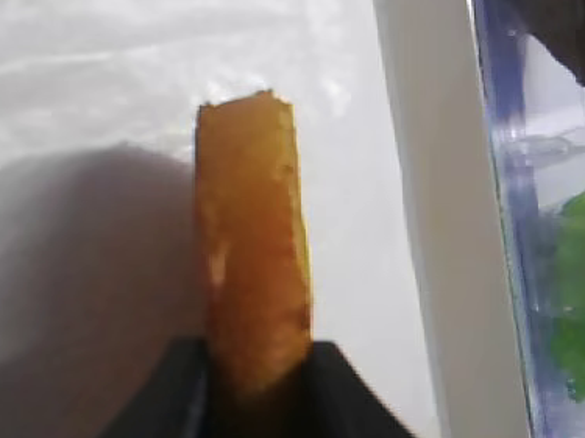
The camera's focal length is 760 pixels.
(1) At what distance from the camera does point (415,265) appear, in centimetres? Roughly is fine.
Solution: approx. 24cm
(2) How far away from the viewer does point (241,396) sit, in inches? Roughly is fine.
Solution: approx. 4in
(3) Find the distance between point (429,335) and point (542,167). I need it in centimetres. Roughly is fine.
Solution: approx. 9cm
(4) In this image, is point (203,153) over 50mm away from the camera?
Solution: yes
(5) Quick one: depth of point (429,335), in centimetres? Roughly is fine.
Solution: approx. 25cm
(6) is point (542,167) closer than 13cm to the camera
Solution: no
